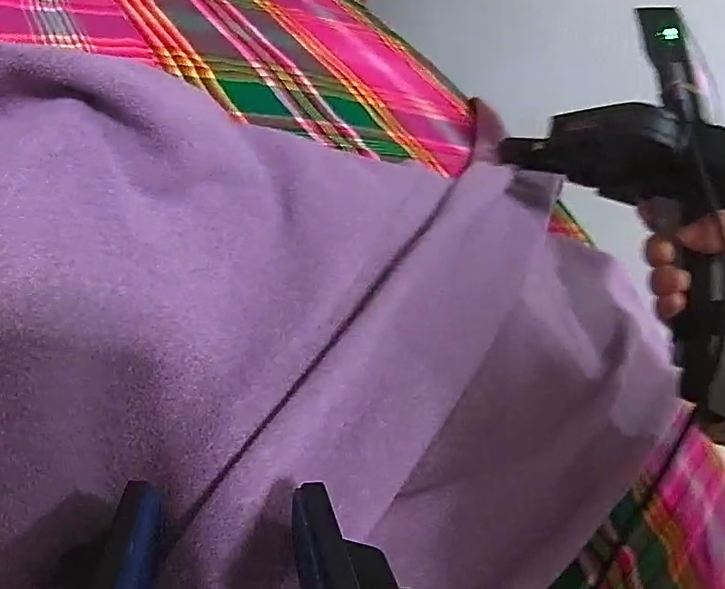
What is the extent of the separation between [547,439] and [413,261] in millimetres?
90

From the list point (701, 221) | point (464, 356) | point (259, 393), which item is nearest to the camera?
point (259, 393)

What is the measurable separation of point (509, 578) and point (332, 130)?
25.0cm

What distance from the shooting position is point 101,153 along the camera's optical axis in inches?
5.78

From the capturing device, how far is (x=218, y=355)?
0.145 metres

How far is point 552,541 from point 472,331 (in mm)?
86

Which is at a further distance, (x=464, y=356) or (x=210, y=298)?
(x=464, y=356)

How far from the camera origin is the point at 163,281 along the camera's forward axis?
147 mm

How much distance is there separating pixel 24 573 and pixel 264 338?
0.093 metres

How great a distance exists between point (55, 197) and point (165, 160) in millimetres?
39

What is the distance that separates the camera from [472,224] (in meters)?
0.267

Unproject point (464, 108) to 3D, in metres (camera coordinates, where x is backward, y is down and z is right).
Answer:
(-0.500, -0.173, 0.101)

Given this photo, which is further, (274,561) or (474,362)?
(474,362)

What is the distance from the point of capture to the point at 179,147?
0.539ft

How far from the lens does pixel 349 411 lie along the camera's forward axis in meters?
0.162

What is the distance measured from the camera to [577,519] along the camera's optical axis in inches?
7.85

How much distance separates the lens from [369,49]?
1.585 feet

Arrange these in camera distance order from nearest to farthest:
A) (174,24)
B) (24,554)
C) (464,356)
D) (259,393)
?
(24,554)
(259,393)
(464,356)
(174,24)

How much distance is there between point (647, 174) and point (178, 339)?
0.247 meters

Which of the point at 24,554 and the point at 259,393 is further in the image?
the point at 259,393

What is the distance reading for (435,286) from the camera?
0.726 ft

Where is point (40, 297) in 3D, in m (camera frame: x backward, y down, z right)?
(-0.118, -0.001, -0.076)

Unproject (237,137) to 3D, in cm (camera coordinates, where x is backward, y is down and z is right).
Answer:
(-19.4, -5.7, -4.3)
